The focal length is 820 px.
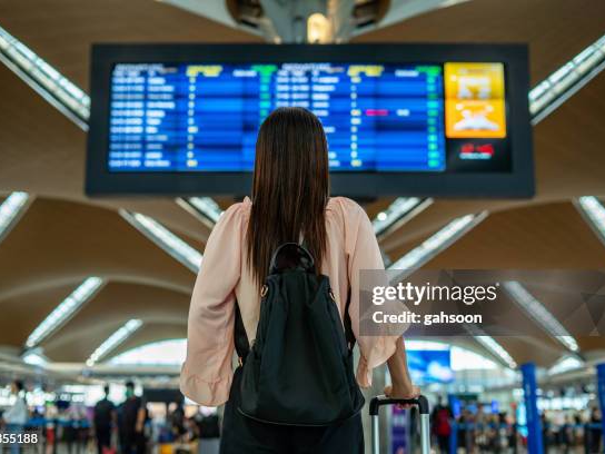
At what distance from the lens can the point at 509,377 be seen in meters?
58.8

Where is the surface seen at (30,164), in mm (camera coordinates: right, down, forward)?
(-7475, -1727, 22381)

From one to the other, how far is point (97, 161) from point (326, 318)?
5.69 metres

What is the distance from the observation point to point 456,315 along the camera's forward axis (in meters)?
3.05

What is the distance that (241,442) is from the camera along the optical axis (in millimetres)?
2198

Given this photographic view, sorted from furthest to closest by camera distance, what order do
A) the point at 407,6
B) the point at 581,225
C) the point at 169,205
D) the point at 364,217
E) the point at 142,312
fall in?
1. the point at 142,312
2. the point at 581,225
3. the point at 169,205
4. the point at 407,6
5. the point at 364,217

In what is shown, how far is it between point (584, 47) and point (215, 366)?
18.3 m

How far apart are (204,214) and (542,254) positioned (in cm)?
1667

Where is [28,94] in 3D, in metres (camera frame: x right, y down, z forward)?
(-6.72, -3.26, 19.95)

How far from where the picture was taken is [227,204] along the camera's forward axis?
2427 cm

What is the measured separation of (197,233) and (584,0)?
14313mm

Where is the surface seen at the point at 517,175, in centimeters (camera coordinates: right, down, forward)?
(195, -47, 739)

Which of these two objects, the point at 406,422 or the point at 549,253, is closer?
the point at 406,422

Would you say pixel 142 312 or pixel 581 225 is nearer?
pixel 581 225

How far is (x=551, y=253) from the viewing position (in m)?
34.1

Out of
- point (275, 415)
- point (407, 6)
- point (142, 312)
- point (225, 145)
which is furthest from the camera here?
point (142, 312)

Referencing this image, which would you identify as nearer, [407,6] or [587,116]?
[407,6]

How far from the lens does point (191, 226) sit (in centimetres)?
2618

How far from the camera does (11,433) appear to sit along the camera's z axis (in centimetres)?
373

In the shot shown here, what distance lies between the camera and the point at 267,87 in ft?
25.2

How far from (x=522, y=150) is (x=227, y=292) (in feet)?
18.1

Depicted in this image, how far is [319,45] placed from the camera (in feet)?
25.3

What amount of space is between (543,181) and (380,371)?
9.80 metres
